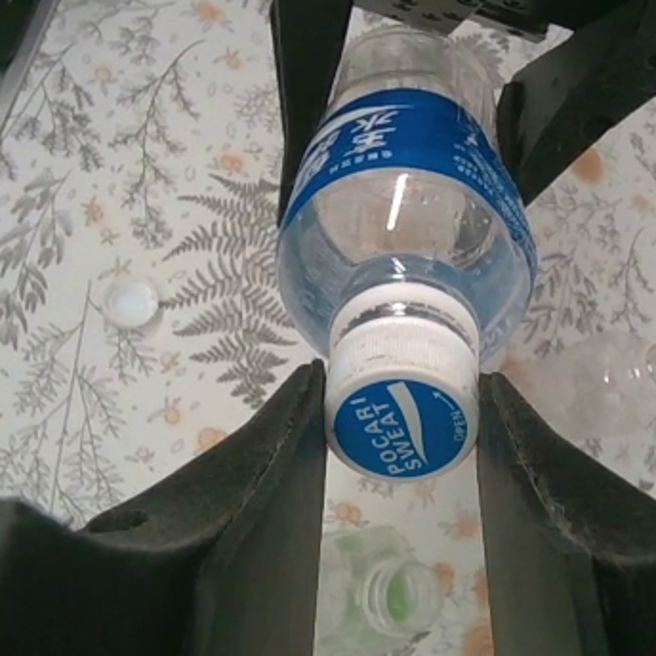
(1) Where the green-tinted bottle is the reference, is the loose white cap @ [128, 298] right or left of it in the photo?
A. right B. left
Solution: B.
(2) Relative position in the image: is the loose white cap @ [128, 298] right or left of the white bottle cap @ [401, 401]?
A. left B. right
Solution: A.
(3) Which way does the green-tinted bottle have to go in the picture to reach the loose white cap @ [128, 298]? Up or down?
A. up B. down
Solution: A.
